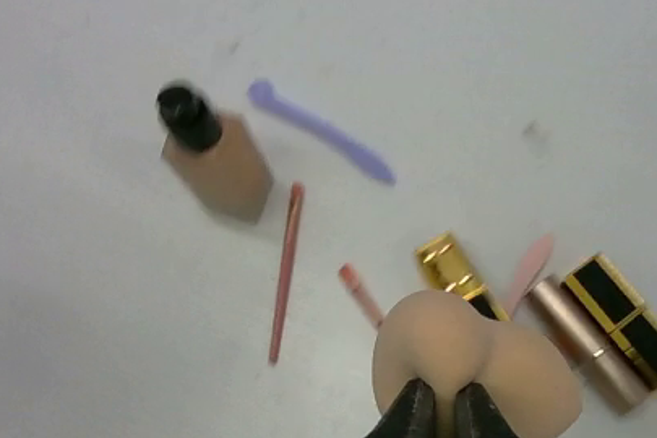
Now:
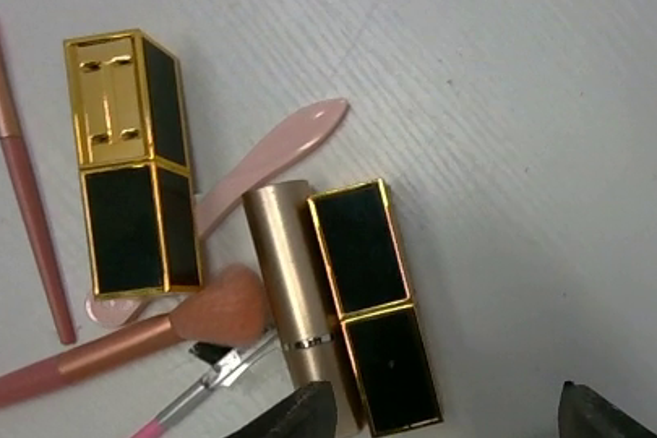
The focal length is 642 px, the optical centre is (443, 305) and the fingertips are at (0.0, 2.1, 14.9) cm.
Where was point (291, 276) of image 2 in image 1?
[573, 322]
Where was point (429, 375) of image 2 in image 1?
out of view
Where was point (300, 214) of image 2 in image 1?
[563, 289]
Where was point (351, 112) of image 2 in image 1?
[555, 237]
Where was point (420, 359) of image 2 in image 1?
out of view
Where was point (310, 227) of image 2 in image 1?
[571, 293]
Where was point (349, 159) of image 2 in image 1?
[566, 257]
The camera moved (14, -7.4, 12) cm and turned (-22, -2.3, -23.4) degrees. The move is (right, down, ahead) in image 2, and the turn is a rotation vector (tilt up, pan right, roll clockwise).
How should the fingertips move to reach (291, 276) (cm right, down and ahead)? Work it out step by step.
Match in image 1: (573, 322)
Lens distortion: small
With the camera's turn undone = (573, 322) rotated by (22, 2.3, 23.4) degrees = (640, 133)
Parallax in x = 640 - 291 = 349 px
Pixels from centre = 640 - 443 = 197 px
Depth = (focal length * move right - pixels from centre * move ahead) / parallax = (642 * 14 - 197 * 12) / 349 = (8988 - 2364) / 349 = 6624 / 349 = 19.0 cm
Right of the camera = (x - centre x) * depth / focal length = (291 - 443) * 19.0 / 642 = -4.5 cm
Down from the camera = (y - centre y) * depth / focal length = (276 - 305) * 19.0 / 642 = -0.9 cm
Offset = (right, down, depth) - fingertips = (-4.5, -0.9, 19.0) - (0.0, 2.1, 14.9) = (-4.5, -3.0, 4.1) cm
Between the fingers? no
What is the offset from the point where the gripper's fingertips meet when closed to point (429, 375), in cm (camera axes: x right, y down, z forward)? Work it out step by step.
Match in image 1: out of view, so can't triangulate
Depth by eye: about 19.0 cm
Right of the camera = (x - centre x) * depth / focal length = (429 - 443) * 19.0 / 642 = -0.4 cm
Down from the camera = (y - centre y) * depth / focal length = (375 - 305) * 19.0 / 642 = 2.1 cm
Offset = (right, down, depth) - fingertips = (-0.4, 2.1, 19.0) - (0.0, 2.1, 14.9) = (-0.4, 0.0, 4.1) cm
Between the fingers? no
